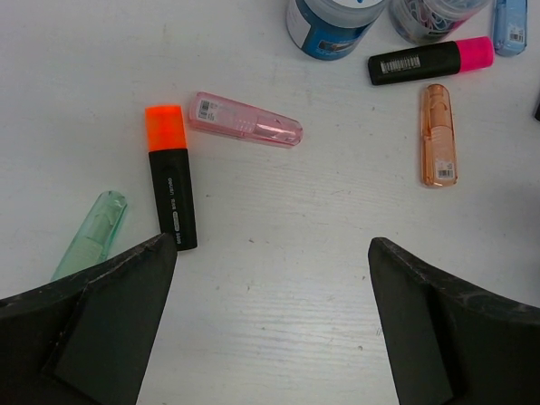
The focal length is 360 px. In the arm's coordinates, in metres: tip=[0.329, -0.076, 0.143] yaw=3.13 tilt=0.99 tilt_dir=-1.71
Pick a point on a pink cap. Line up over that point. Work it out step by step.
Pink cap: pixel (476, 51)
Where the gripper would land: (247, 242)
Error right in the image ≈ 0.183 m
Error up in the image ≈ 0.156 m
Image right, in the arm's axes = (cos(yaw), sin(yaw)) = (cos(3.13), sin(3.13)) = (-1.000, 0.012)
Image up, in the arm's axes = (-sin(yaw), cos(yaw)) = (-0.012, -1.000)
Move = error right * image right + error up * image up = 0.183 * (-1.000, 0.012) + 0.156 * (-0.012, -1.000) = (-0.185, -0.154) m
Goal = tip + move = (0.329, -0.076) + (-0.185, -0.154) = (0.144, -0.230) m
Distance to move = sqrt((-0.185)^2 + (-0.154)^2) = 0.241 m
Lined up already (within 0.02 m)? 0.241 >= 0.02, so no
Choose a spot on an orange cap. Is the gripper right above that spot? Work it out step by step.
Orange cap: pixel (166, 130)
Where the gripper would land: (247, 242)
Error right in the image ≈ -0.060 m
Error up in the image ≈ 0.079 m
Image right, in the arm's axes = (cos(yaw), sin(yaw)) = (cos(3.13), sin(3.13)) = (-1.000, 0.012)
Image up, in the arm's axes = (-sin(yaw), cos(yaw)) = (-0.012, -1.000)
Move = error right * image right + error up * image up = -0.060 * (-1.000, 0.012) + 0.079 * (-0.012, -1.000) = (0.059, -0.080) m
Goal = tip + move = (0.329, -0.076) + (0.059, -0.080) = (0.388, -0.156) m
Distance to move = sqrt(0.059^2 + (-0.080)^2) = 0.099 m
Lined up (within 0.02 m)? 0.099 >= 0.02, so no
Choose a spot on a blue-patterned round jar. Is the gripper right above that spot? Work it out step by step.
Blue-patterned round jar: pixel (331, 15)
Where the gripper would land: (247, 242)
Error right in the image ≈ 0.046 m
Error up in the image ≈ 0.146 m
Image right, in the arm's axes = (cos(yaw), sin(yaw)) = (cos(3.13), sin(3.13)) = (-1.000, 0.012)
Image up, in the arm's axes = (-sin(yaw), cos(yaw)) = (-0.012, -1.000)
Move = error right * image right + error up * image up = 0.046 * (-1.000, 0.012) + 0.146 * (-0.012, -1.000) = (-0.048, -0.145) m
Goal = tip + move = (0.329, -0.076) + (-0.048, -0.145) = (0.281, -0.221) m
Distance to move = sqrt((-0.048)^2 + (-0.145)^2) = 0.153 m
Lined up (within 0.02 m)? 0.153 >= 0.02, so no
